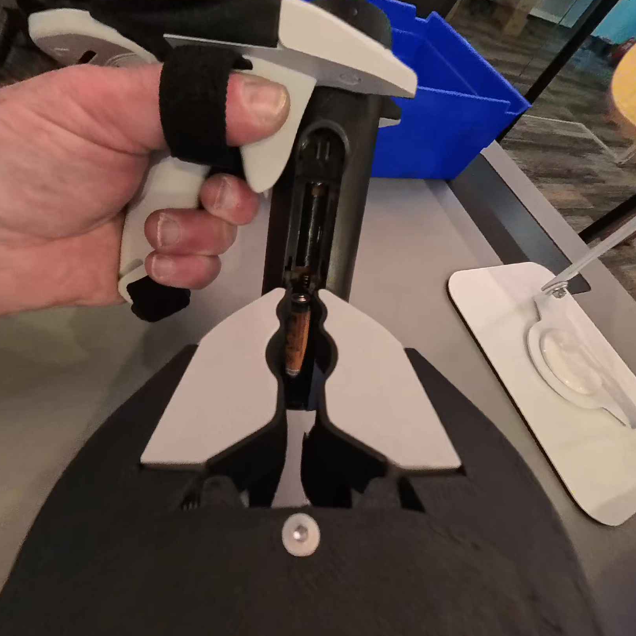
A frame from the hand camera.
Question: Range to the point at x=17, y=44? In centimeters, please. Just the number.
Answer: 11.9

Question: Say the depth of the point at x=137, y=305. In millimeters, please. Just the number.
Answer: 141

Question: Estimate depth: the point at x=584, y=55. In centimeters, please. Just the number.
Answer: 497.0

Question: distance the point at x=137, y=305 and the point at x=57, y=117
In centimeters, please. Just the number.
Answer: 7.4

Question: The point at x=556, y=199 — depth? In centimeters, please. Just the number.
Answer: 229.1

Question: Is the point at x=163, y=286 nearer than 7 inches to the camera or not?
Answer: yes

